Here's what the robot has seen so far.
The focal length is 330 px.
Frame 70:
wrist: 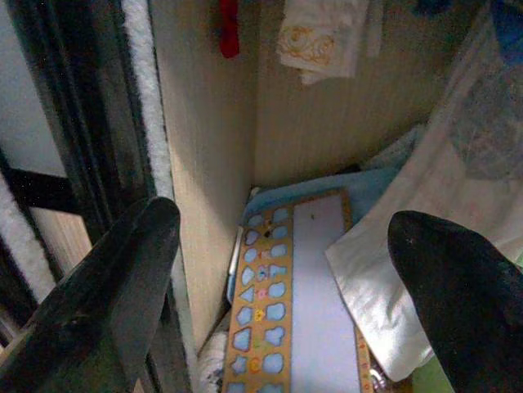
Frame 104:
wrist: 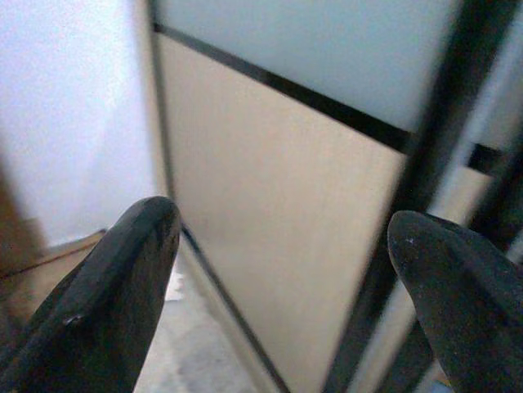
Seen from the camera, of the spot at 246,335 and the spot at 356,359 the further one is the spot at 246,335.
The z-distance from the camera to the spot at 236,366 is 0.813 m.
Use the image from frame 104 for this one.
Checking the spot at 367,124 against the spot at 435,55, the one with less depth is the spot at 435,55.
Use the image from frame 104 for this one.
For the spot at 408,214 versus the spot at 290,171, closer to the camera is the spot at 408,214.
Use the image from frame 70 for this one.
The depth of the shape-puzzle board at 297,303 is 0.511 m.
